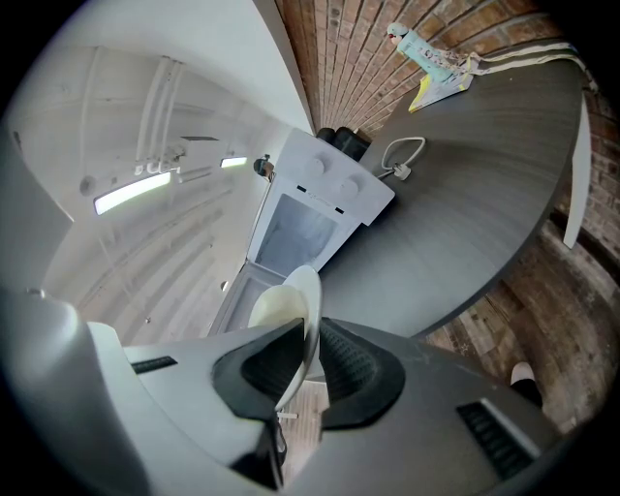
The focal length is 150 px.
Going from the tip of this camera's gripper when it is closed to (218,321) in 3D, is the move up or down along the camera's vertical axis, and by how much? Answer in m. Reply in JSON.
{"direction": "down", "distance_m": 0.155}

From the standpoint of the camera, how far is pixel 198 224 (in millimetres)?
3727

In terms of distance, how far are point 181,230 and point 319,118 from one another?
4078 millimetres

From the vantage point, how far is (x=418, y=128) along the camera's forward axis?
1.012 feet

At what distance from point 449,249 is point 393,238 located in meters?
0.112

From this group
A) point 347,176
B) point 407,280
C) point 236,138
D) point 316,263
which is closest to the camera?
point 407,280

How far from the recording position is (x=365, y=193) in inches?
10.93

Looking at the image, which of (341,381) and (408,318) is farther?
(408,318)

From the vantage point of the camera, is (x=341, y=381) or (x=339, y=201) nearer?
(x=341, y=381)

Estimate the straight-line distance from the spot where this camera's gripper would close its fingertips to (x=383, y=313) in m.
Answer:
0.157

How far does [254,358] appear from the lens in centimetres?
5.5

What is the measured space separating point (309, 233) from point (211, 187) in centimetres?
458.6

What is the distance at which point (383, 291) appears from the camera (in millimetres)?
222

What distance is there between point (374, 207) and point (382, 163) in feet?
0.795

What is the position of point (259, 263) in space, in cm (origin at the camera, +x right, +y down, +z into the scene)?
(-19.0, 6.3, 49.9)

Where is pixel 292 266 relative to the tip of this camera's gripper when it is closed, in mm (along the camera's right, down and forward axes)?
(-69, 24, 427)

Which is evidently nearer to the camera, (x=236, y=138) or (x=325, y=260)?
(x=325, y=260)

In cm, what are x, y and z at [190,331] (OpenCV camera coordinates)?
(-467.7, 328.4, 414.1)

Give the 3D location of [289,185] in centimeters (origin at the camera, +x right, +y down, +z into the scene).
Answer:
(-5.4, -13.9, 31.9)

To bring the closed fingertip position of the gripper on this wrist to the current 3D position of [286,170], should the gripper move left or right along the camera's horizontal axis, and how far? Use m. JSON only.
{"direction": "left", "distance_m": 0.045}

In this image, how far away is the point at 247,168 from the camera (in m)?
4.233

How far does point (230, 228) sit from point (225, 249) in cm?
83.9

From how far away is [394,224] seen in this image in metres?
0.270

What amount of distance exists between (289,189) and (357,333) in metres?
0.319

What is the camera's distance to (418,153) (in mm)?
264

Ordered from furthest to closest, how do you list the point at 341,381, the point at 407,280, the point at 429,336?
the point at 407,280, the point at 429,336, the point at 341,381

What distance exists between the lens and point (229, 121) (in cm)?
229.9
